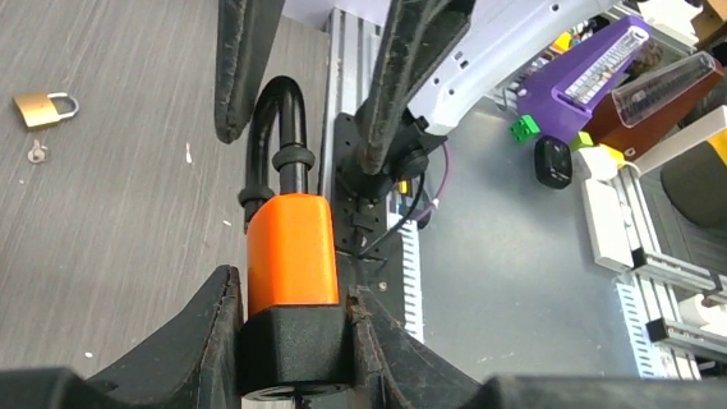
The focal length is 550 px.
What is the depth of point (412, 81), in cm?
14.0
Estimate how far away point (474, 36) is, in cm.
49.8
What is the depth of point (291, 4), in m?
0.81
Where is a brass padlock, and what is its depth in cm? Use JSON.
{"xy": [36, 105], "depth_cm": 53.4}
